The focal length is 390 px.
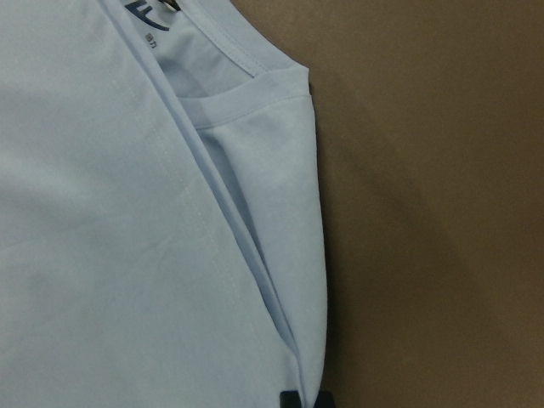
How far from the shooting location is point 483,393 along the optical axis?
187 millimetres

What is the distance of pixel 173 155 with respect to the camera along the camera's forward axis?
21.9 centimetres

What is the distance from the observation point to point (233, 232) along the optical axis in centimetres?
20.2

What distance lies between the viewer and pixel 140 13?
0.237m

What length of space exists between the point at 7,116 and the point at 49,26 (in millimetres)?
62

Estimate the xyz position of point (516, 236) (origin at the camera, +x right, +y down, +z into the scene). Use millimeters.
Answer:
(119, 17, 193)

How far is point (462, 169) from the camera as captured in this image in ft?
0.655

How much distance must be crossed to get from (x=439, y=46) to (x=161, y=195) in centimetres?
16.9

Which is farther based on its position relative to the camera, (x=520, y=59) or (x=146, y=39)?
(x=146, y=39)

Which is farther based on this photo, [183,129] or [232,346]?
[183,129]

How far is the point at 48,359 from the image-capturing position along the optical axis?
0.216m

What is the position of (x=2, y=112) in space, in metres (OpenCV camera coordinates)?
(-0.166, -0.055, 0.240)

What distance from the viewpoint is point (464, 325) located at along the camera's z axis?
192mm

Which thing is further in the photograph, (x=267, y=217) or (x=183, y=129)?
(x=183, y=129)

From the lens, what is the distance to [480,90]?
20.2 cm

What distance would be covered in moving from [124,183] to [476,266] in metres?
0.192

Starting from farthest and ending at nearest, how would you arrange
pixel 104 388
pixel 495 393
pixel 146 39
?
pixel 146 39 → pixel 104 388 → pixel 495 393

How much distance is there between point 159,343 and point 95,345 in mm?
39

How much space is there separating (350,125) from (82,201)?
6.19 inches

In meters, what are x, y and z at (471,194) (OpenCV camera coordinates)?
(0.100, -0.004, 0.198)

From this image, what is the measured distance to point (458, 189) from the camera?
0.199 m

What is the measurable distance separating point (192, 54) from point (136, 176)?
0.078 m

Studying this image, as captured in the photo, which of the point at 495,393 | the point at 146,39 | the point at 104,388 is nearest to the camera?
the point at 495,393
